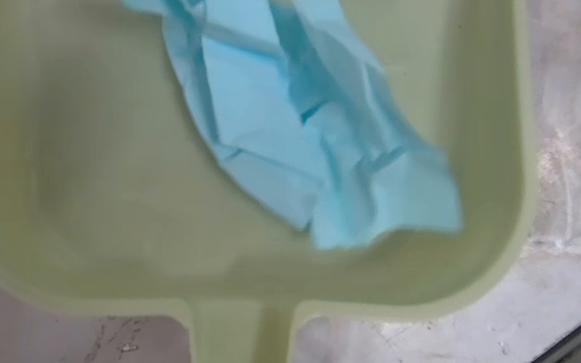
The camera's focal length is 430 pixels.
1. What's the 3D distance pixel (257,72) to pixel (70,114)? Report lengths in centimetres. Format: JSON
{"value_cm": 4.8}
2. what is distance of pixel (574,105) to the camera
Report lengths in centimetres. Format: JSON
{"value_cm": 13.0}
3. Between pixel (574,105) and pixel (565,321), how far is it? Report lengths in centimetres. Format: JSON
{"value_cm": 5.7}
